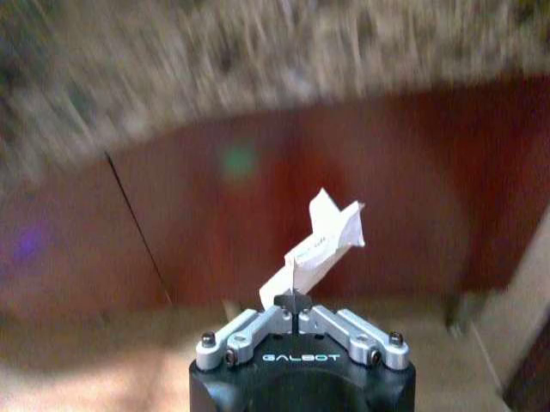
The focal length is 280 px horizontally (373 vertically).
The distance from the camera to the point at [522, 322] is 57.6 centimetres.
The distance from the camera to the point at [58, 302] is 69.9 centimetres.
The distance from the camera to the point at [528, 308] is 55.8 centimetres.
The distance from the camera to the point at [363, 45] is 33.8 centimetres.
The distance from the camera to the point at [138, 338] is 89.5 centimetres.
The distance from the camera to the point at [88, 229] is 57.7 centimetres.
